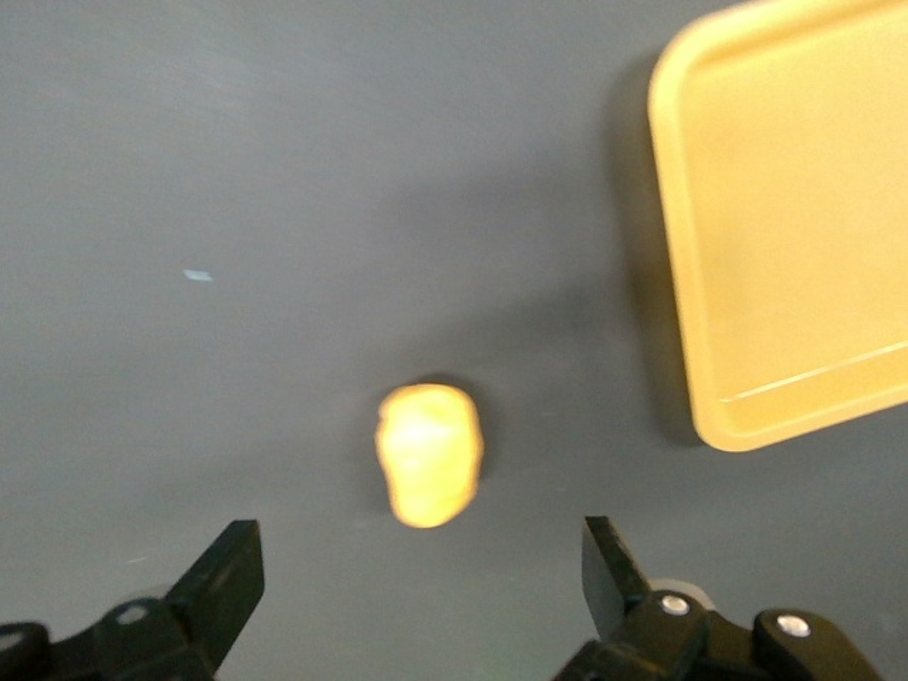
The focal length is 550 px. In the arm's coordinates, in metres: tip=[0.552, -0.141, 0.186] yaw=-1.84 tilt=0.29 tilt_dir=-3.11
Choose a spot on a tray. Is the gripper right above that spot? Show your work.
Tray: pixel (781, 95)
Where the gripper would land: (413, 337)
Offset right in the picture ≈ 0.214 m
Offset up in the picture ≈ 0.136 m
Picture right, in the arm's axes = (cos(yaw), sin(yaw)) = (cos(-1.84), sin(-1.84)) = (-0.266, -0.964)
Picture up, in the arm's axes = (-sin(yaw), cos(yaw)) = (0.964, -0.266)
Move = offset right × picture right + offset up × picture up = 0.214 × (-0.266, -0.964) + 0.136 × (0.964, -0.266) = (0.074, -0.242) m
Goal = tip + move = (0.552, -0.141) + (0.074, -0.242) = (0.626, -0.383) m
Length of the move = √(0.074² + (-0.242)²) = 0.253 m
Lined up (within 0.02 m)? 0.253 ≥ 0.02, so no
